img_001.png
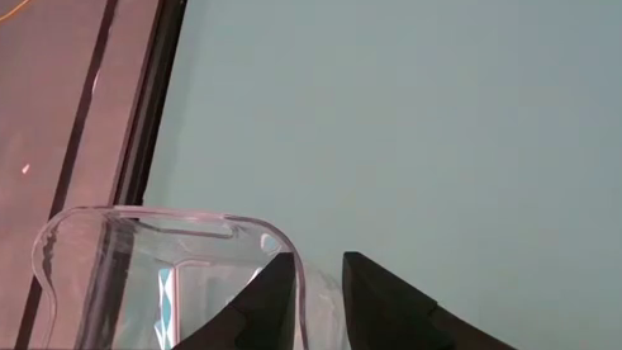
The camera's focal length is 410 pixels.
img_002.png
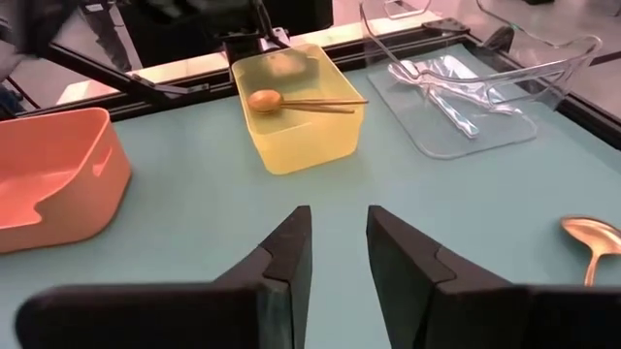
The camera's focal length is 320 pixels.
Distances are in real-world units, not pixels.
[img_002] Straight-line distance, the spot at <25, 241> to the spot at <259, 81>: three hundred thirty-two millimetres.
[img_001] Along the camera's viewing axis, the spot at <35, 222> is one thousand six hundred nine millimetres out.
